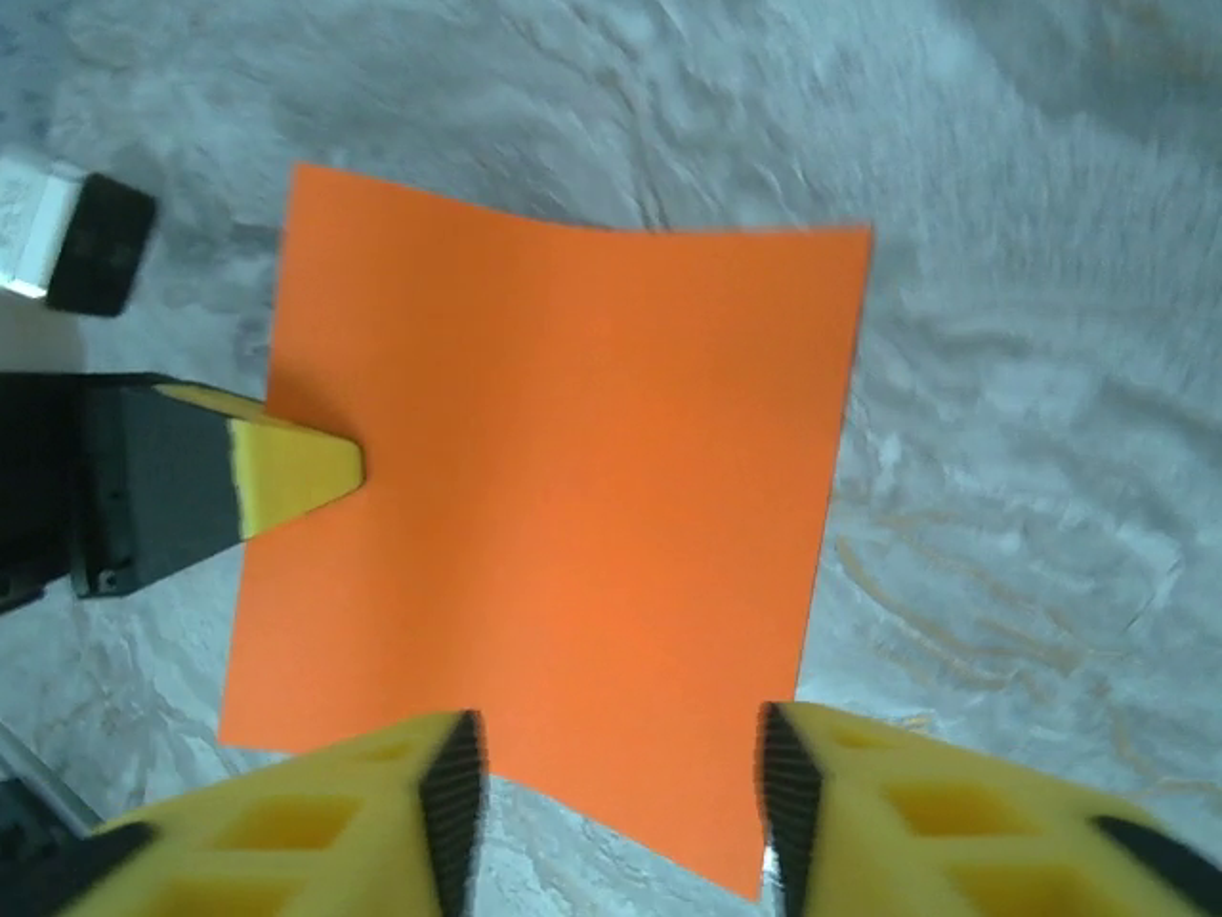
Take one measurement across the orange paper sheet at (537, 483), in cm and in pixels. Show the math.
True size ≈ 18.9 cm
Edge pixels: (490, 764), (580, 229)
Apparent size = sqrt((580 - 490)^2 + (764 - 229)^2) = 543 px
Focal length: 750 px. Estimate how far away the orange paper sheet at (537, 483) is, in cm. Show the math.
Distance from the camera = focal length * true size / apparent size = 750 * 18.9 / 543 = 26.1 cm
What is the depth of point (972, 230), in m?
0.191
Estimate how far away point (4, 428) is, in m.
0.193
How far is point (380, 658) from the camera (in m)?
0.253
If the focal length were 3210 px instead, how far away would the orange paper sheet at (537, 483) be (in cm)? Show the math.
Distance from the camera = focal length * true size / apparent size = 3210 * 18.9 / 543 = 111.7 cm
